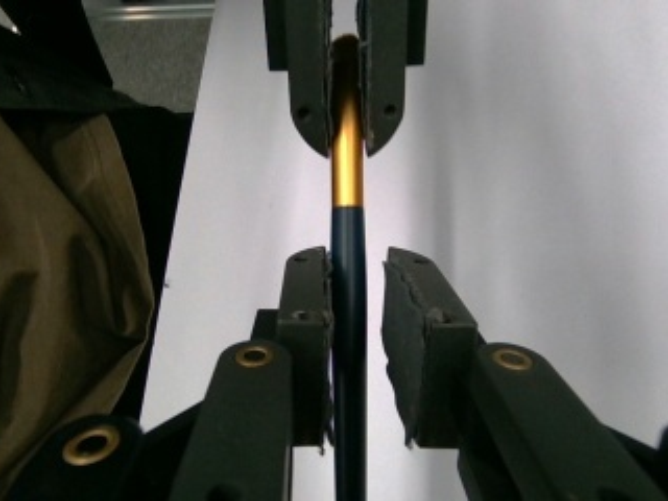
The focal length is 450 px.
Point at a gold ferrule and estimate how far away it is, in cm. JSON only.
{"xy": [345, 82], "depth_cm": 9.2}
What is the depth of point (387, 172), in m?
0.21
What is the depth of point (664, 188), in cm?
18.9
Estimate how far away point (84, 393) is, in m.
0.28
